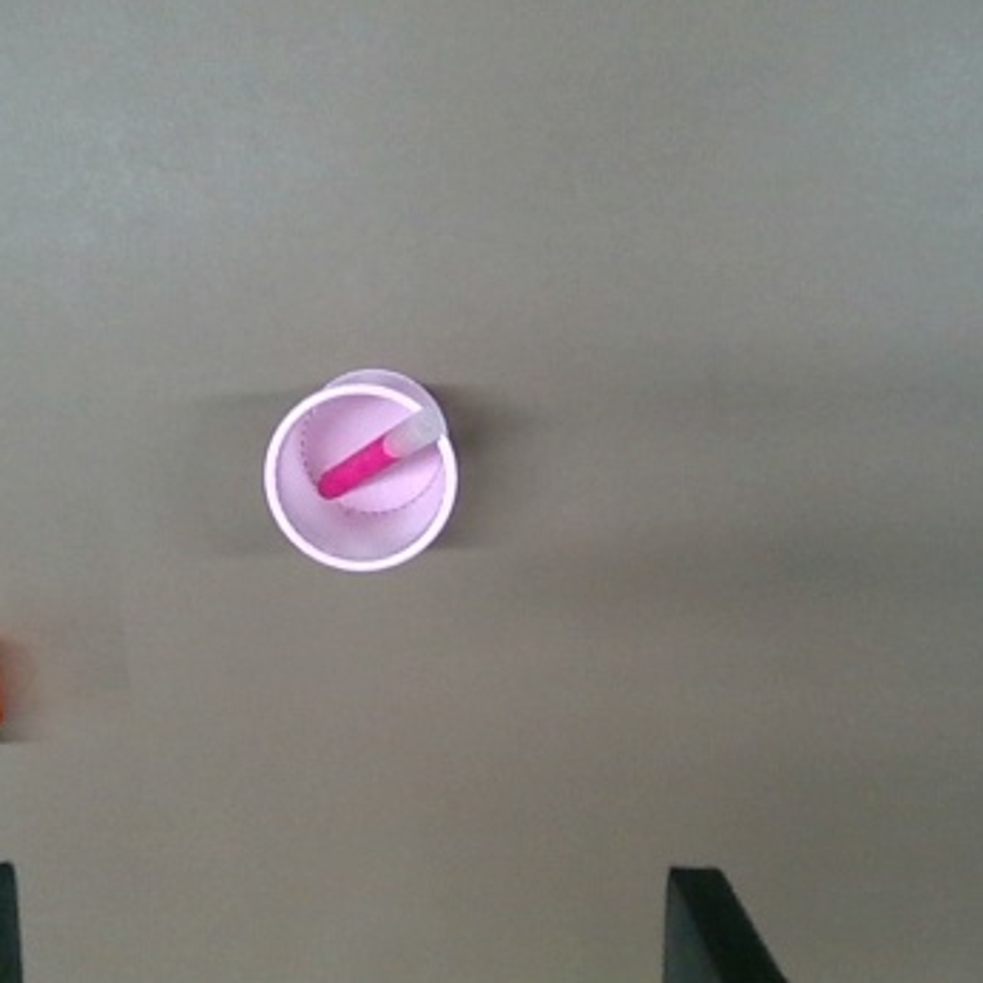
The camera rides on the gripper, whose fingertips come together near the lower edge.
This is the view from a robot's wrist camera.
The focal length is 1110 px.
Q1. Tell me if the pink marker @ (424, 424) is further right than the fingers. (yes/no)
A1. Yes.

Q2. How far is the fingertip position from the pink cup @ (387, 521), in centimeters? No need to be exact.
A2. 43 centimeters.

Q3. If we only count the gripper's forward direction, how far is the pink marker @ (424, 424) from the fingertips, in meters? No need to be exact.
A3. 0.34 meters.

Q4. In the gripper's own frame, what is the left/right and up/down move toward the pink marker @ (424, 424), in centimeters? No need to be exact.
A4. Right: 2 centimeters and up: 8 centimeters.

